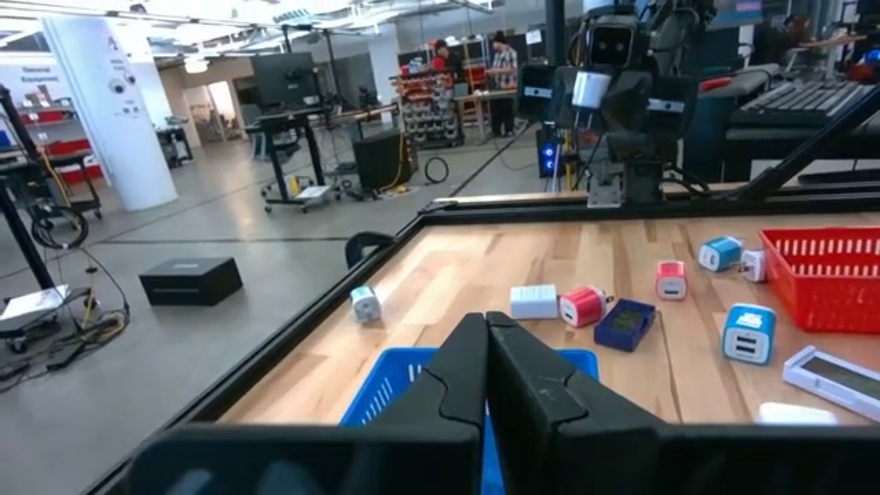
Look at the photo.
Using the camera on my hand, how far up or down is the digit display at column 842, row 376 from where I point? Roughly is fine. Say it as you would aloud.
Down thirteen centimetres
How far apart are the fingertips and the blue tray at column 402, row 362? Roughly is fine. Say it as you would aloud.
Twenty-four centimetres
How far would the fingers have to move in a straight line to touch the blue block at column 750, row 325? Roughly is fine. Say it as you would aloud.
Thirty-three centimetres
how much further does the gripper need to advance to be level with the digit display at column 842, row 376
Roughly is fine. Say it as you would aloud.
Sixteen centimetres
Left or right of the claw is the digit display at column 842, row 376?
Right
